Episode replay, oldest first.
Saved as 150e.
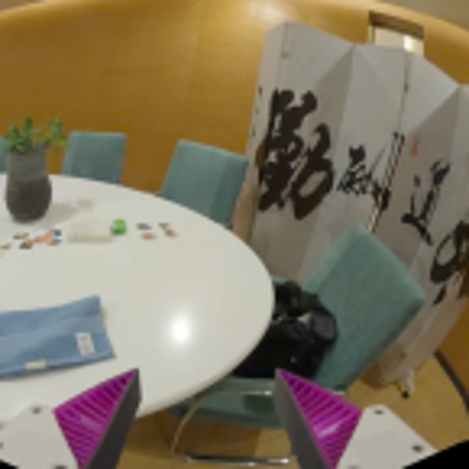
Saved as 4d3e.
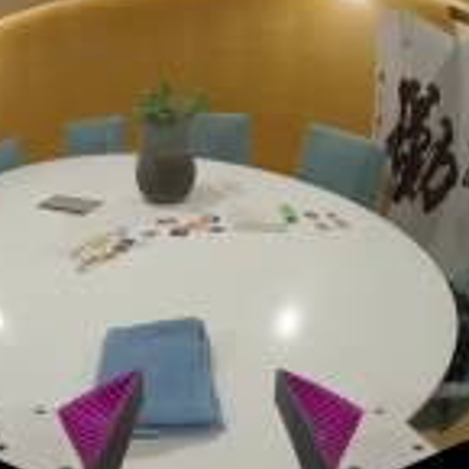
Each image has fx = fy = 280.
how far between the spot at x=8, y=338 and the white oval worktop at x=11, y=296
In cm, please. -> It comes to 13.8 centimetres.
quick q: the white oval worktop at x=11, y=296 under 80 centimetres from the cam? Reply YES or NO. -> YES
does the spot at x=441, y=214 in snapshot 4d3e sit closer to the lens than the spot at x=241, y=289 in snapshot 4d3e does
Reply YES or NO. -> NO
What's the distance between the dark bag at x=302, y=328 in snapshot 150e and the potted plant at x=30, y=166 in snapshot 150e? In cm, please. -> They're about 107.1 centimetres apart.
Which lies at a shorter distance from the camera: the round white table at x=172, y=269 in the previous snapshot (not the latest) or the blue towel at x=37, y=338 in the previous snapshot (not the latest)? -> Going with the blue towel.
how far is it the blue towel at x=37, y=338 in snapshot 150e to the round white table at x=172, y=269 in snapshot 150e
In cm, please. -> Somewhere around 43.3 centimetres.
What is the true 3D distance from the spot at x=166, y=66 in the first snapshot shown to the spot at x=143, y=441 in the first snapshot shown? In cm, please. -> That's roughly 308.4 centimetres.
